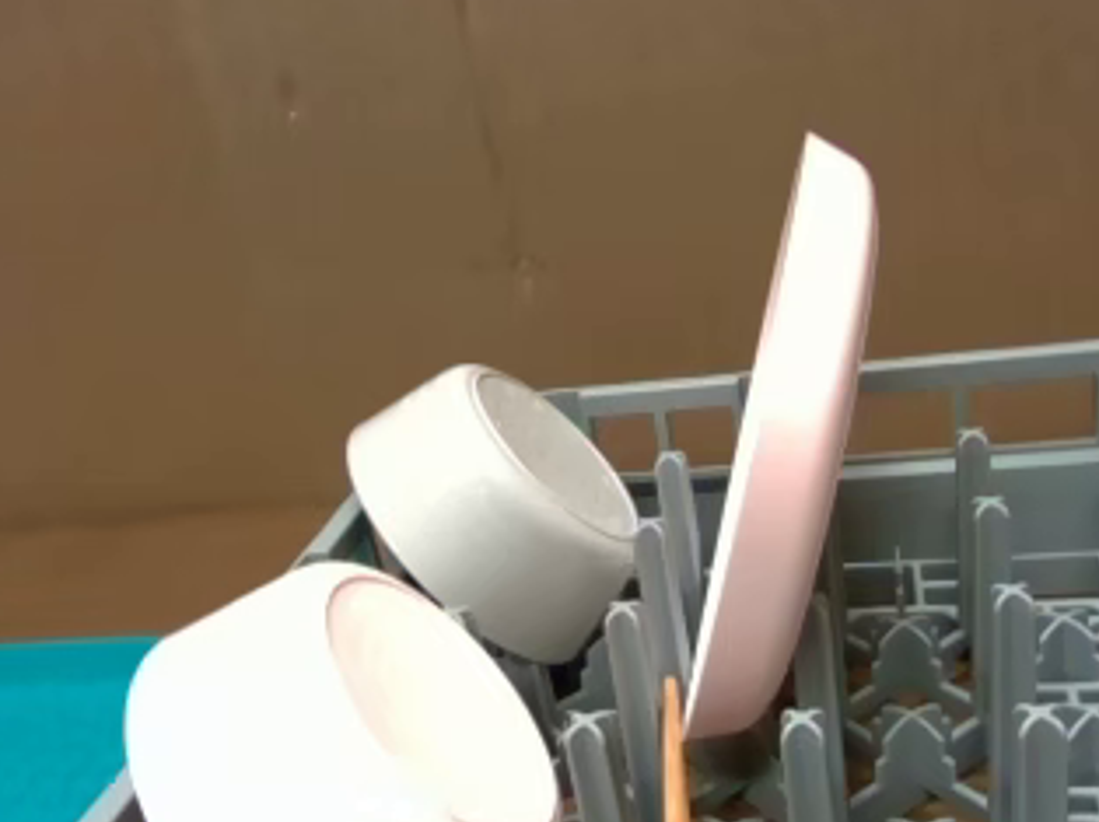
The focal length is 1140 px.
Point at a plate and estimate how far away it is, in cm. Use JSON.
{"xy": [785, 414], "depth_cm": 27.2}
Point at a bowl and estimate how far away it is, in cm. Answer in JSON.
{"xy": [348, 788], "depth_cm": 24.5}
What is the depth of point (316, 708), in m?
0.252
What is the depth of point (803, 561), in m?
0.278
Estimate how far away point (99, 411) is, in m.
0.695
